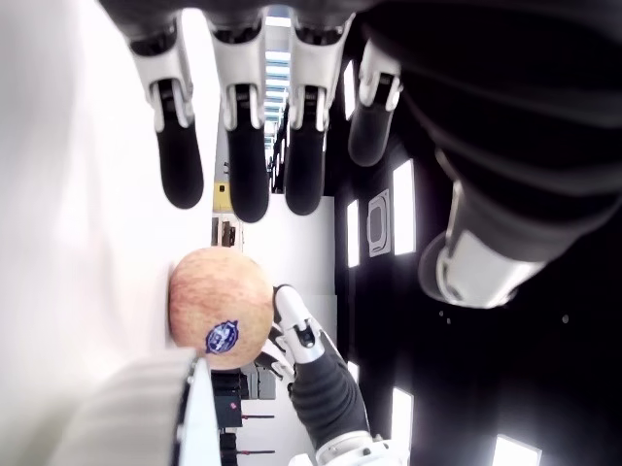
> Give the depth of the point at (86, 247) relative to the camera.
approx. 107 mm
